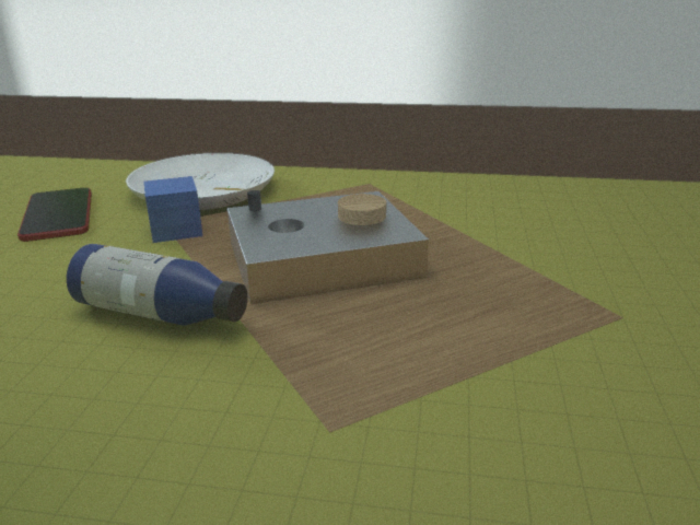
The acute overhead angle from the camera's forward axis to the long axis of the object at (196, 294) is 68 degrees.
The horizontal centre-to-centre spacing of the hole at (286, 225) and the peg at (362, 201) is 7.5 cm.
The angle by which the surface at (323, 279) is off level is 90 degrees.
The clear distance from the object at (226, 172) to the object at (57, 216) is 4.7 cm.
